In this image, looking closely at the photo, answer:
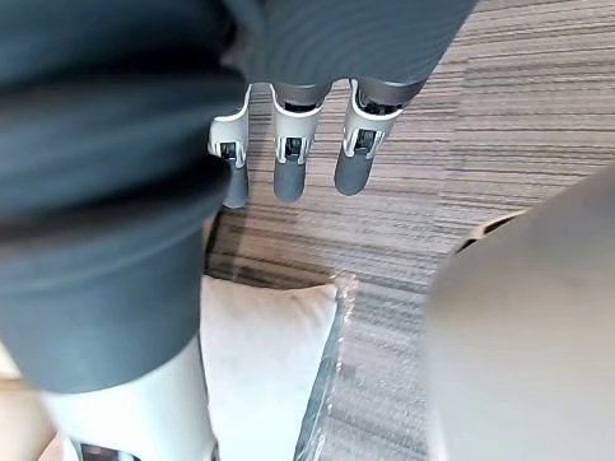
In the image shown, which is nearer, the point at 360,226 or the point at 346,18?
the point at 346,18

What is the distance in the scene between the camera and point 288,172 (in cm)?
17.7

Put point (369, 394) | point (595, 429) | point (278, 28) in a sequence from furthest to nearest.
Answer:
point (369, 394)
point (595, 429)
point (278, 28)

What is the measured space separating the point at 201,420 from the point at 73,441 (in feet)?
0.074

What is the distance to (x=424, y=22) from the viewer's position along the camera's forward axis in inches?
3.21

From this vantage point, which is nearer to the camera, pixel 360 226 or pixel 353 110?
pixel 353 110

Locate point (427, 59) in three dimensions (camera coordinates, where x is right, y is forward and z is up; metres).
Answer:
(0.029, 0.097, 0.041)

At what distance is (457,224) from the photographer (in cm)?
57.0

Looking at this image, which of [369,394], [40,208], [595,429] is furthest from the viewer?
[369,394]

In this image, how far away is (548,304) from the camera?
0.109 m

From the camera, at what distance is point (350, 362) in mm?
604

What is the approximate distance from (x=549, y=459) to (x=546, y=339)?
0.094 feet

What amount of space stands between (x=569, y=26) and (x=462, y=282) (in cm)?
58.6

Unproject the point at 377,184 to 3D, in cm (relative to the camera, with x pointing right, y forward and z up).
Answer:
(10.9, 62.2, 7.3)

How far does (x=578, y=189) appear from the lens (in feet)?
0.302

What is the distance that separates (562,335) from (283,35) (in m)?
0.099

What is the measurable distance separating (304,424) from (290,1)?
655 mm

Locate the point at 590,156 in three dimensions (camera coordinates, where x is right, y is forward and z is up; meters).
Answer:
(0.350, 0.521, 0.093)

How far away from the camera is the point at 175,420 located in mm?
67

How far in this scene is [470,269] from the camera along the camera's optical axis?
0.431 feet

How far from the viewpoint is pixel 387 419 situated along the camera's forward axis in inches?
22.56

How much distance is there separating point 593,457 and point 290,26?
0.117 metres

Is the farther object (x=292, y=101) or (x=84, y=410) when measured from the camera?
(x=292, y=101)
